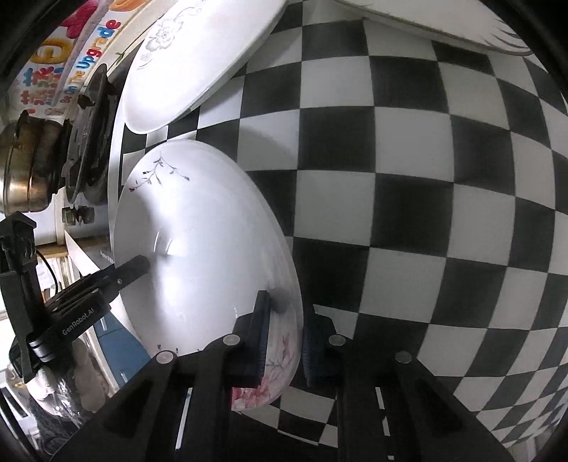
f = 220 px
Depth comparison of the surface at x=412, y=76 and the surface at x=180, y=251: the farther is the surface at x=180, y=251.
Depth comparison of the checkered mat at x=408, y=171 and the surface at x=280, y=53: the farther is the surface at x=280, y=53.
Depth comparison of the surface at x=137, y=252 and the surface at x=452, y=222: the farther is the surface at x=137, y=252.
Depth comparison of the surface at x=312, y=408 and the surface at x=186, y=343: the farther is the surface at x=186, y=343.
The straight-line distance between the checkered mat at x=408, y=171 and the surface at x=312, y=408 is 7.2 inches.
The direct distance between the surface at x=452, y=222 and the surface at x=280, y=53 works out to 6.4 inches.
